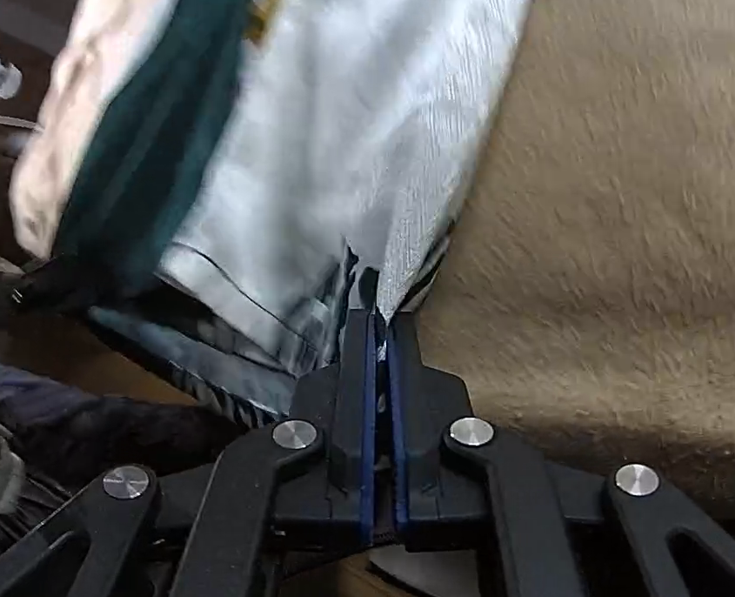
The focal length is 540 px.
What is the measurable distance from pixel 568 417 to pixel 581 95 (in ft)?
0.27

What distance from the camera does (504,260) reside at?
13.7 cm

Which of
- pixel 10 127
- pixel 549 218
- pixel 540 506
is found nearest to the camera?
pixel 540 506

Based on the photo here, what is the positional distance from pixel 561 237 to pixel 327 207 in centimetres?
6.9

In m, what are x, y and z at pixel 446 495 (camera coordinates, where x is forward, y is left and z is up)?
(0.077, -0.011, -0.029)

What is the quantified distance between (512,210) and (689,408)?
0.222 feet

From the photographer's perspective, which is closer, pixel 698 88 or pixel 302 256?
pixel 698 88

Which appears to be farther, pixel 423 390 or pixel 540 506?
pixel 423 390

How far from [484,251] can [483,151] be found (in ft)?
0.10

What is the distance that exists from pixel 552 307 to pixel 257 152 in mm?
104

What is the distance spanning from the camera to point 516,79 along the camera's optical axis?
143 millimetres

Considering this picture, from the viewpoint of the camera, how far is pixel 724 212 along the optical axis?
10.1 cm

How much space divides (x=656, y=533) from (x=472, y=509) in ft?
0.09

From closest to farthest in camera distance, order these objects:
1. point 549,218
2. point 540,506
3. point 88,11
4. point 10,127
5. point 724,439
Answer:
point 540,506, point 724,439, point 549,218, point 88,11, point 10,127

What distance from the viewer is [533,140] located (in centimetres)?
13.7

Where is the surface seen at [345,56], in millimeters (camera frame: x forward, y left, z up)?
(161, 7, 76)

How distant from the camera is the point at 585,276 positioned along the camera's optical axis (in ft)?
0.40

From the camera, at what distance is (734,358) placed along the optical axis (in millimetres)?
95

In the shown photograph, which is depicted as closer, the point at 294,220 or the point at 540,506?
the point at 540,506

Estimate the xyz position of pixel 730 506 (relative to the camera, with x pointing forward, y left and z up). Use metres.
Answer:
(0.092, -0.076, -0.048)

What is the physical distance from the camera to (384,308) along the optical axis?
0.400ft

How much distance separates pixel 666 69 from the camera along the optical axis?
0.12m

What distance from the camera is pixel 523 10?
0.453 feet
